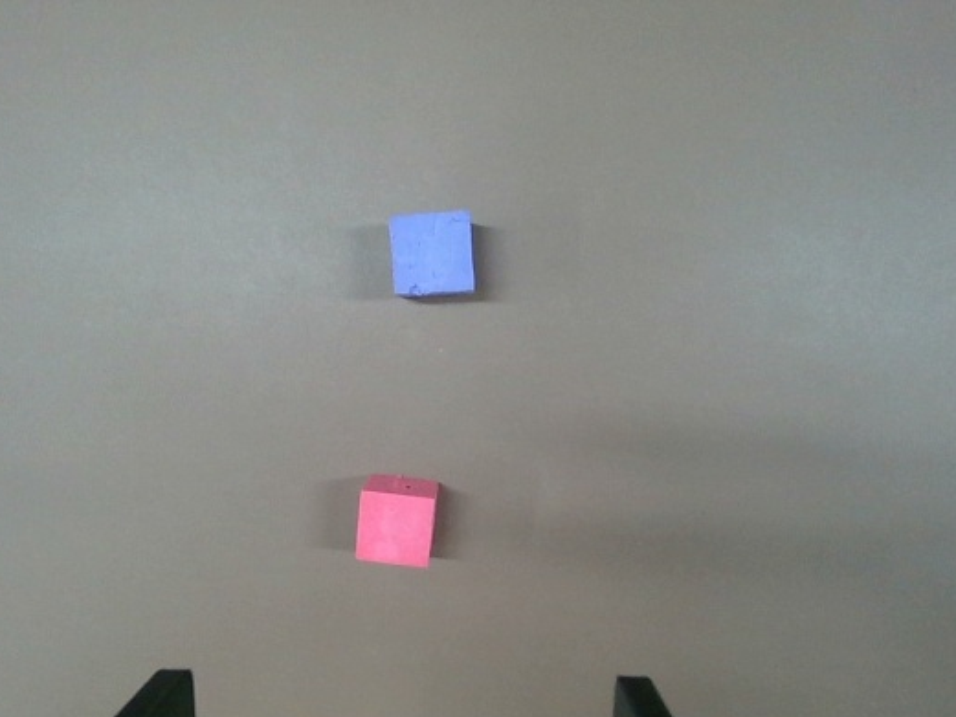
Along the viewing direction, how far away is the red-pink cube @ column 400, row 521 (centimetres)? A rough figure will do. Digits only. 57
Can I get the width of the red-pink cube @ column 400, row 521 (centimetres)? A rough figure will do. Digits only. 6
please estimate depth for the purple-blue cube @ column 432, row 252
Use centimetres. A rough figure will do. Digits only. 54
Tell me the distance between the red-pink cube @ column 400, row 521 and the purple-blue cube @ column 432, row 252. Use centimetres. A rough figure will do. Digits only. 21
